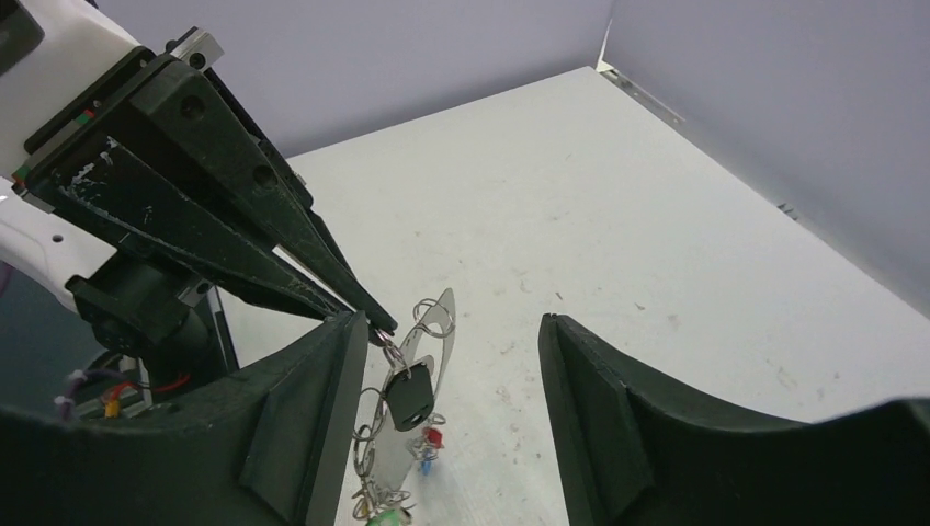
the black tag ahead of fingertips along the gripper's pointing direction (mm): 6
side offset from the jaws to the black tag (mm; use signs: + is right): -19
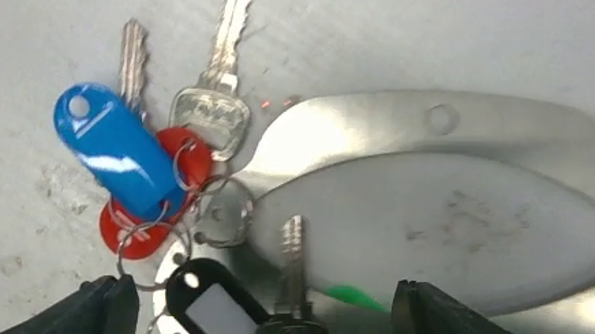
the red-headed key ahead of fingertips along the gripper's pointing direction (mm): 55
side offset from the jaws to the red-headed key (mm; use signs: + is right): -26
